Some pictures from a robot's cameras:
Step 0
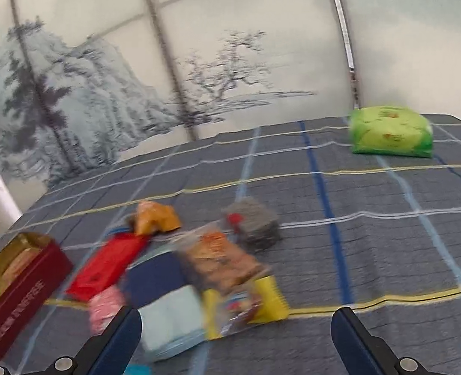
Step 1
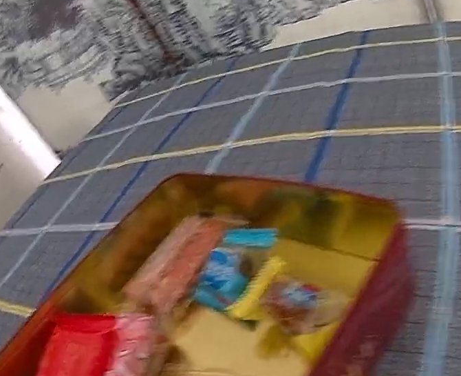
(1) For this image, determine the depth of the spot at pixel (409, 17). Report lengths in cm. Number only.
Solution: 63.1
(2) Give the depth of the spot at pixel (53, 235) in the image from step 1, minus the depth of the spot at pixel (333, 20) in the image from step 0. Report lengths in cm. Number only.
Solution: -12.7
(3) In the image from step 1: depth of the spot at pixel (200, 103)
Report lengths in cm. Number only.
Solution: 56.6
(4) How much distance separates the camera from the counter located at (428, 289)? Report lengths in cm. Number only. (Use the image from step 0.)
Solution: 14.9
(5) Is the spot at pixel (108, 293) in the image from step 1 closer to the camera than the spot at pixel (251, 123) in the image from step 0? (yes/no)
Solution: yes
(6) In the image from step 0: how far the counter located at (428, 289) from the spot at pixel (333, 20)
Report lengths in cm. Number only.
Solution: 68.7
